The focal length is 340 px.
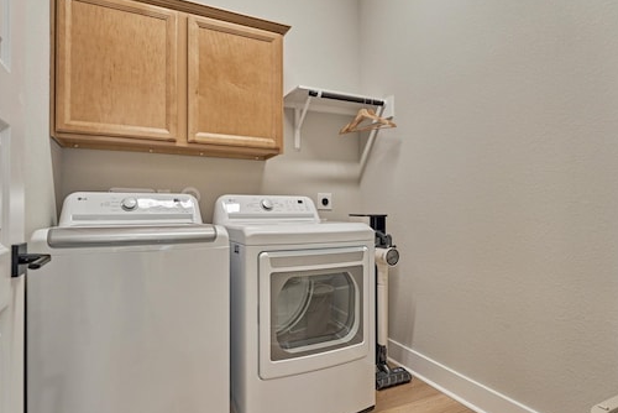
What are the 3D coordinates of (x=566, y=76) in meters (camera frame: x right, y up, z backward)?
(1.04, 0.53, -1.46)

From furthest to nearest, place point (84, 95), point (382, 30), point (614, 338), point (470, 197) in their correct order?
point (382, 30) > point (470, 197) > point (84, 95) > point (614, 338)

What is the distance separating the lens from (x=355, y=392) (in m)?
1.65

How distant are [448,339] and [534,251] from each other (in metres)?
0.71

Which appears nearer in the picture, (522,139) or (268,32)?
(522,139)

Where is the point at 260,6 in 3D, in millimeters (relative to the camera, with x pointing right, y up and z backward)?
(-352, 1392, -2358)

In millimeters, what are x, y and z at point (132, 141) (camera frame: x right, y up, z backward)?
(-910, 333, -1684)

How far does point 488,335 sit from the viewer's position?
1739mm

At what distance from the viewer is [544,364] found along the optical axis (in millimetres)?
1513

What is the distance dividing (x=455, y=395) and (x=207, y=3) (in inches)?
110

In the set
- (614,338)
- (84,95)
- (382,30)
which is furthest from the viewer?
(382,30)

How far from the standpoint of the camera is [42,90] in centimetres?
133

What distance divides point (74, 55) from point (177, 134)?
57 cm

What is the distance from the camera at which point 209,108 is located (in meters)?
1.85

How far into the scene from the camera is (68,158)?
1822 mm

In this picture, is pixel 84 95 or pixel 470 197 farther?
pixel 470 197

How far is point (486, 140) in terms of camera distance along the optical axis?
1.77m

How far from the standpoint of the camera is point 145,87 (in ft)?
5.51

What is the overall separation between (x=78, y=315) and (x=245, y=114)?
4.29 feet

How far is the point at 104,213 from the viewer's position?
158 centimetres

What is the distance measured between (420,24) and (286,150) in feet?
3.82

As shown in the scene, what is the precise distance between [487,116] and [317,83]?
1.26m
